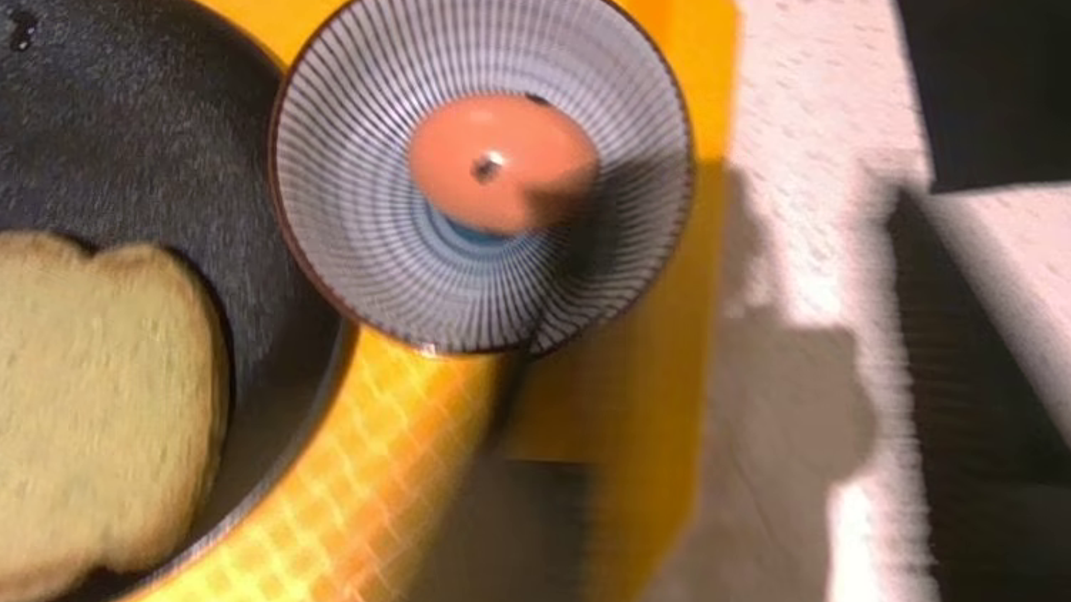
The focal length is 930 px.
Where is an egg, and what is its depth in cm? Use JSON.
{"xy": [499, 150], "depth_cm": 25.1}
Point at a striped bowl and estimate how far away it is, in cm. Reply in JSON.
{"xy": [468, 26], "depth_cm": 26.8}
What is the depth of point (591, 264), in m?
0.254
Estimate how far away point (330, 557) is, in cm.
26.9
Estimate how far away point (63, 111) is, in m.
0.267
